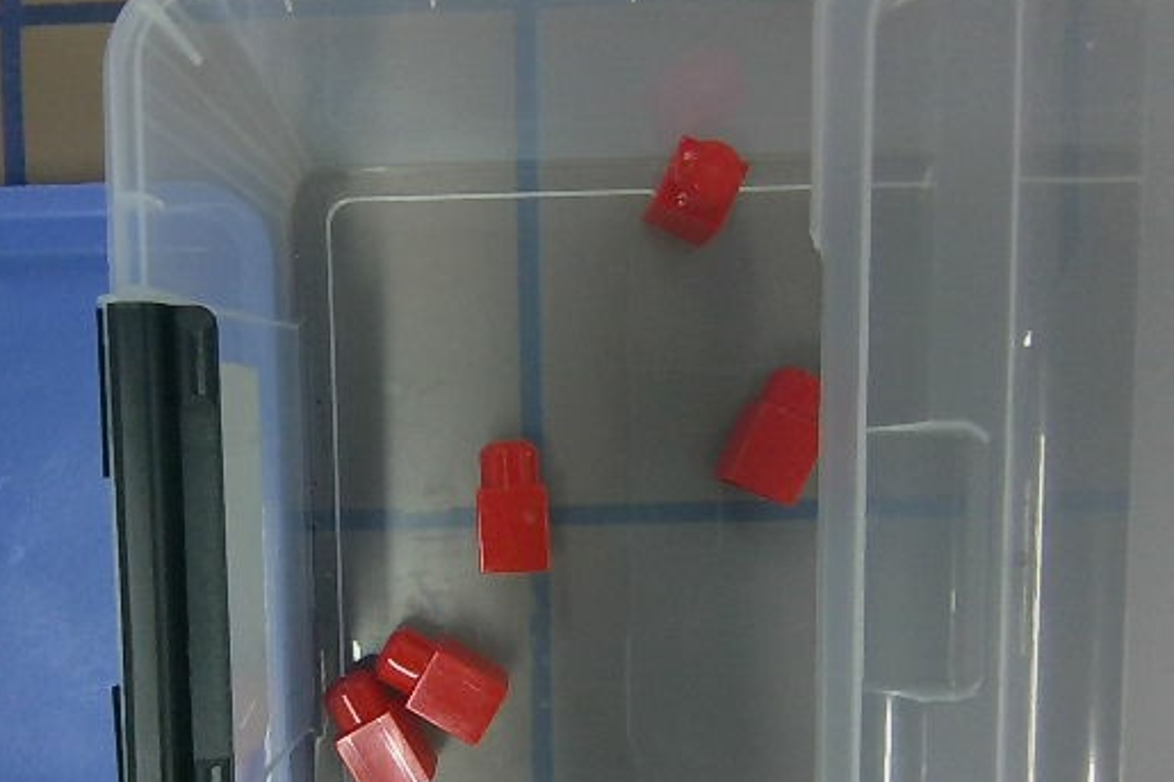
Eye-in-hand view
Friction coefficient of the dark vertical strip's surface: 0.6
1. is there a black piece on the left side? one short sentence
Yes, there's a long black piece on the left.
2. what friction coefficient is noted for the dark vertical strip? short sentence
Its friction coefficient is 0.6.
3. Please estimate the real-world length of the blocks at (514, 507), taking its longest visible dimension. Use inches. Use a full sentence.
The actual length of the blocks at (514, 507) is close to 2.3 inches.
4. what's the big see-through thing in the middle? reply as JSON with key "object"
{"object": "clear plastic storage bin"}
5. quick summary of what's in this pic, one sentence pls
A clear plastic bin seen from above with five red blocks lying in it, next to something blue on the left.
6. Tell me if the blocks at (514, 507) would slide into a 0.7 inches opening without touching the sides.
No
